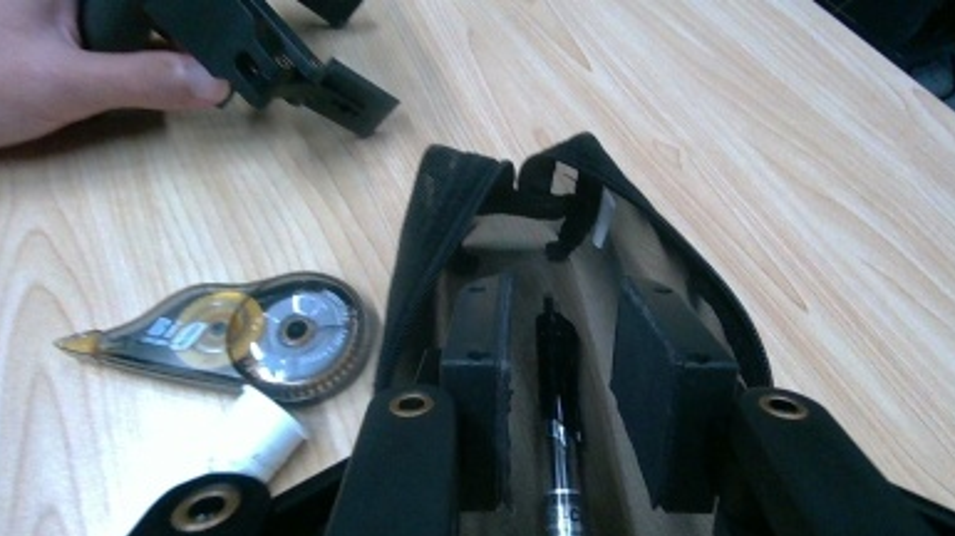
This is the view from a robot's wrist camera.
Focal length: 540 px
Query: how far away is the black pen at (556, 457) from the camera in this shot
Result: 17.9 centimetres.
Query: Tell me how long the correction tape roller at (269, 331) is, end to end.
Result: 10.4 centimetres.
Query: I need to know which of the case at (420, 249) and the correction tape roller at (269, 331) is farther from the camera.
Result: The correction tape roller.
